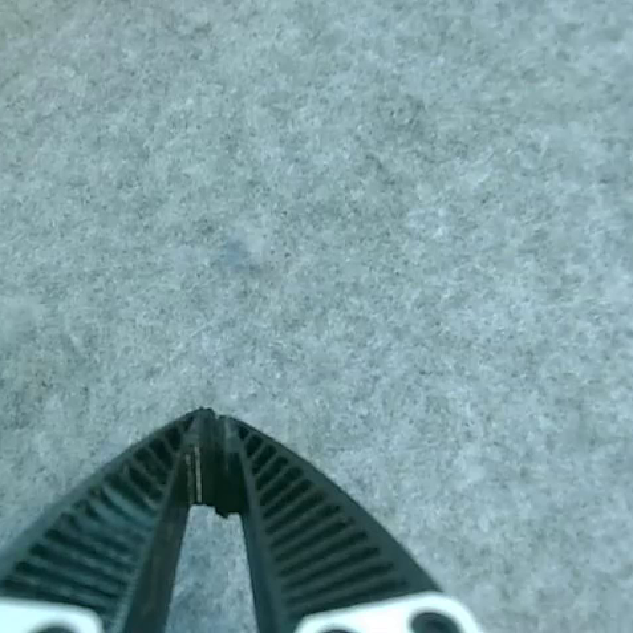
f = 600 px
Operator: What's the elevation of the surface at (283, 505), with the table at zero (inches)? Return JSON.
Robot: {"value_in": 2.2}
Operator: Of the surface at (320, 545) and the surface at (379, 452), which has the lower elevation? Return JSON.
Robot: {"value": "surface at (379, 452)"}
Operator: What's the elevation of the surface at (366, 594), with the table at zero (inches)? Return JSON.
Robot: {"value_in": 2.7}
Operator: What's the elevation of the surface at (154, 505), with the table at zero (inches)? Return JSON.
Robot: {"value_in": 2.4}
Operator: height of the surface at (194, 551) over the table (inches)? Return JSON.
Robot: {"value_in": 0.0}
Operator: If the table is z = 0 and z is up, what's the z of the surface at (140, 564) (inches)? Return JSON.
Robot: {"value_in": 2.9}
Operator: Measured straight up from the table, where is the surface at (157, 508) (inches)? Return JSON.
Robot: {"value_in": 2.5}
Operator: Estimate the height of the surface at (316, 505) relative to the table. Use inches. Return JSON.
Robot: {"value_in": 2.3}
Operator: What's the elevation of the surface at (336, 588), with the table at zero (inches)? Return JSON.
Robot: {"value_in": 2.7}
